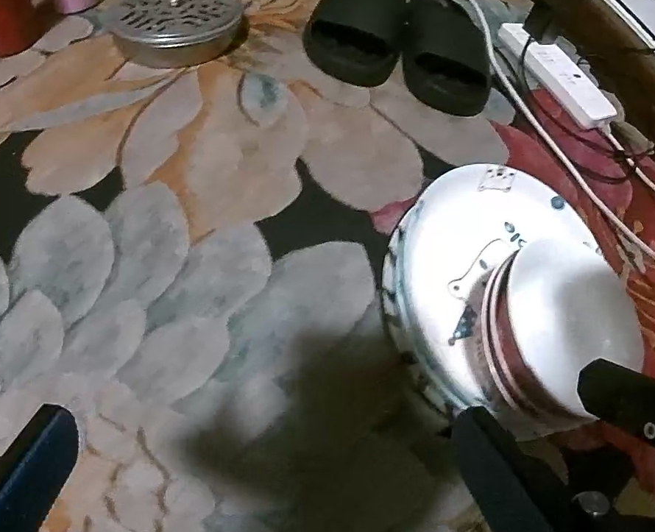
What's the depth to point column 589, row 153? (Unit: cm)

The camera is 46.8 cm from point column 589, row 153.

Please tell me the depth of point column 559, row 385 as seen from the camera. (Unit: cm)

Maybe 19.6 cm.

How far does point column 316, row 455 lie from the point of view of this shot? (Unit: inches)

That's 10.3 in.

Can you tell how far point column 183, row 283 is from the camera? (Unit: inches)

11.6 in or so.

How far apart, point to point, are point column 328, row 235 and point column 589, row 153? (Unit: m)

I get 0.360 m.

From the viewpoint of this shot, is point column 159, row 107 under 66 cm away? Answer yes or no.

Yes

